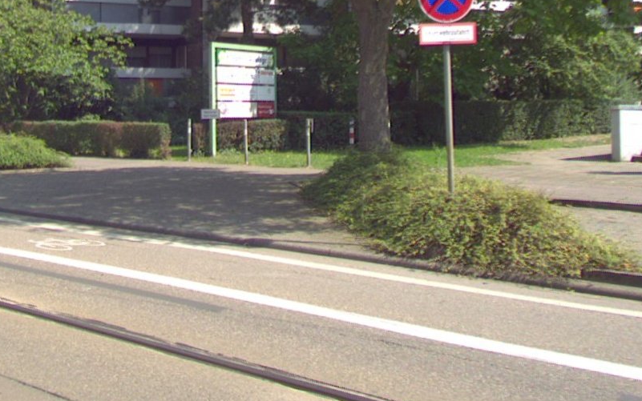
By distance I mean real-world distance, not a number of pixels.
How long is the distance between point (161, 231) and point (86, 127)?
1598 centimetres

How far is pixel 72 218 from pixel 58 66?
485 inches

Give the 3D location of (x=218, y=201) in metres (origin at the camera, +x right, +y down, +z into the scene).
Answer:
(-1.75, 0.04, 13.76)

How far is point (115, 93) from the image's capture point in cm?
2631

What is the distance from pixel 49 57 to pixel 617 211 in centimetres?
1682

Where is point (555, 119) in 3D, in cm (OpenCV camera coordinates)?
(711, -256, 2706)

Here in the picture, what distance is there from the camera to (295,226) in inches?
439

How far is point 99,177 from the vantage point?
18507 millimetres

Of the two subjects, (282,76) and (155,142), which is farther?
(282,76)

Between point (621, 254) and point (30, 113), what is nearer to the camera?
point (621, 254)

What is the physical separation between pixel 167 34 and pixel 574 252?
24089 mm

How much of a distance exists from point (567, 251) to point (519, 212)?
54 cm

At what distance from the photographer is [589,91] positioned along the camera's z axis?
28.9m

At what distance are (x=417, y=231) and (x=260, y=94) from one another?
18381 millimetres

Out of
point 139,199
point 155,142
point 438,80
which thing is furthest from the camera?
point 438,80

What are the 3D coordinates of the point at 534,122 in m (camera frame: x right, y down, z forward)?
(6.40, -2.45, 26.60)

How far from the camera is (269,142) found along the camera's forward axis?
21907mm

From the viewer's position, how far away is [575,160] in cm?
2239

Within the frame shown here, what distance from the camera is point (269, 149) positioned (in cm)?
2211

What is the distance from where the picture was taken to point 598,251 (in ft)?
26.5

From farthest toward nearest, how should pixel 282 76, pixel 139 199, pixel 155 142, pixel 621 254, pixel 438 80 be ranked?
1. pixel 282 76
2. pixel 438 80
3. pixel 155 142
4. pixel 139 199
5. pixel 621 254

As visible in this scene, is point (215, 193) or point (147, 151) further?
point (147, 151)

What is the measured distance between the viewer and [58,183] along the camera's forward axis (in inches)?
667
